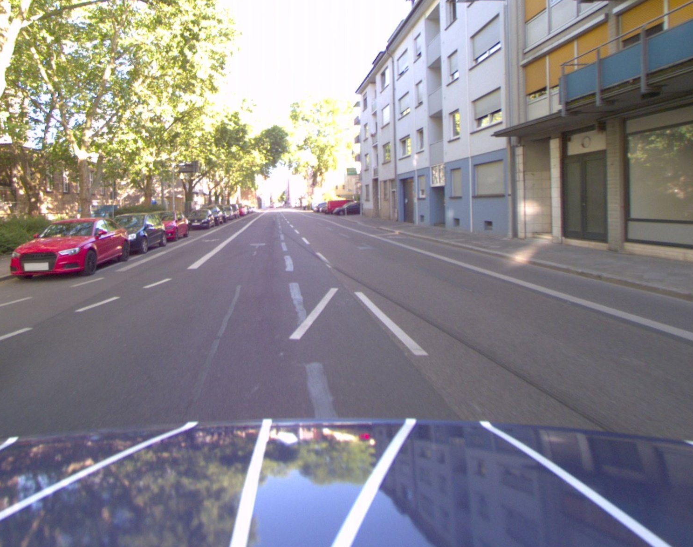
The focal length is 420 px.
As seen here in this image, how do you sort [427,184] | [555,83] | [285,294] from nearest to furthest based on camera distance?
[285,294] → [555,83] → [427,184]

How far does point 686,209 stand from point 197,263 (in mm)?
12772

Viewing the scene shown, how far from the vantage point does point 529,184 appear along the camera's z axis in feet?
51.7

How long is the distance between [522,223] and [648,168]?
15.2ft

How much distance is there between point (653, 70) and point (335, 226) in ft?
71.7

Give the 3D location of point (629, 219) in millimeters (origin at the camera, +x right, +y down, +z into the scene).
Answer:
(6781, -1457, 11889)

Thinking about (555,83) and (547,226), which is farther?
(547,226)

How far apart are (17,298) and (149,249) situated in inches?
271

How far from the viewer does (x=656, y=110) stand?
34.8ft

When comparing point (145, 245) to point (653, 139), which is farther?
point (145, 245)

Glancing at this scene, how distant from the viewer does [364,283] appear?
9.25 meters

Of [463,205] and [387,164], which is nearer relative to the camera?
[463,205]

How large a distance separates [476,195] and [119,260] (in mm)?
14816

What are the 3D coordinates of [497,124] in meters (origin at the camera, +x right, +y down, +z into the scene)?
(5.73, -5.89, 17.31)

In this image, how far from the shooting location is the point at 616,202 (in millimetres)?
12112

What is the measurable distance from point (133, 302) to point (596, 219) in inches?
476

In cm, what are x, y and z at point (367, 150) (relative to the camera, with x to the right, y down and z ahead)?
(167, -1160, 3976)

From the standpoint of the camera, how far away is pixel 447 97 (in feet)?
69.8

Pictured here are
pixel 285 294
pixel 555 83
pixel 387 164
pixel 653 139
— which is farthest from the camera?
pixel 387 164

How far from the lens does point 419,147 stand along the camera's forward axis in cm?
2611

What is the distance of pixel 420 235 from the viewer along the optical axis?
20.8 metres

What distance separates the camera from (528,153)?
15596 millimetres

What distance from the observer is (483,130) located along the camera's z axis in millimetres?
18492
